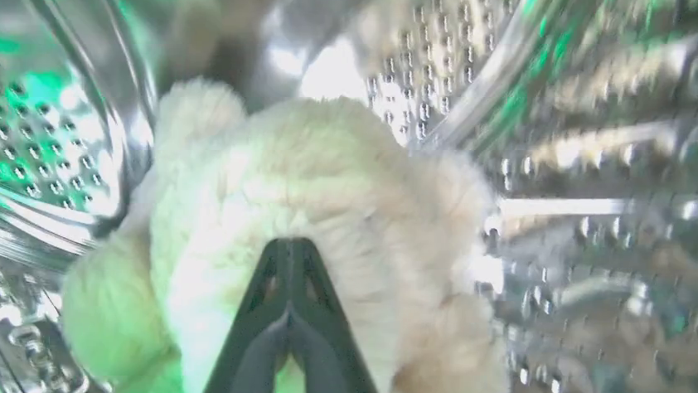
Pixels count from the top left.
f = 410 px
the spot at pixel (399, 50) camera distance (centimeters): 33.0
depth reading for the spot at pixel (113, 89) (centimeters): 27.7
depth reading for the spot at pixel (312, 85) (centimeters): 32.0
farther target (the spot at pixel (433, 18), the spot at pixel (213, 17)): spot at pixel (433, 18)
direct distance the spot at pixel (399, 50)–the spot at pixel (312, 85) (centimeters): 7.2
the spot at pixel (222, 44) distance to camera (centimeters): 28.0
